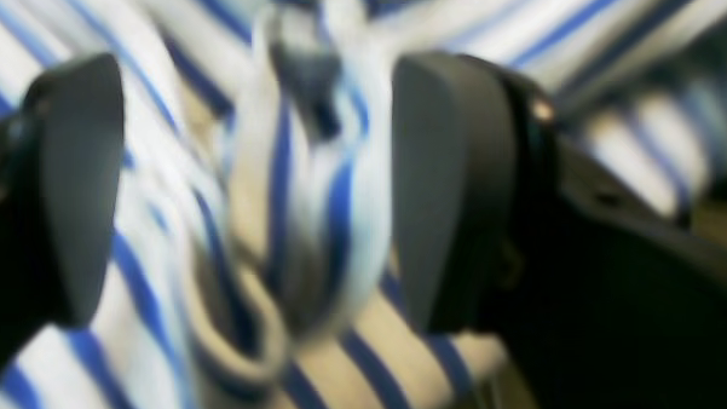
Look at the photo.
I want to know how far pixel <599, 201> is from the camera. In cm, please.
8.3 cm.
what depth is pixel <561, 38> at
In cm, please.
15.8 cm.
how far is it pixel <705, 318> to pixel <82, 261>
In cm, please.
7.8 cm.
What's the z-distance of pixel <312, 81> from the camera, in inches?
6.7 in.
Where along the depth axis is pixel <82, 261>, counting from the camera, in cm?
9.4 cm.
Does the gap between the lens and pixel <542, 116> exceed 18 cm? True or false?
False.
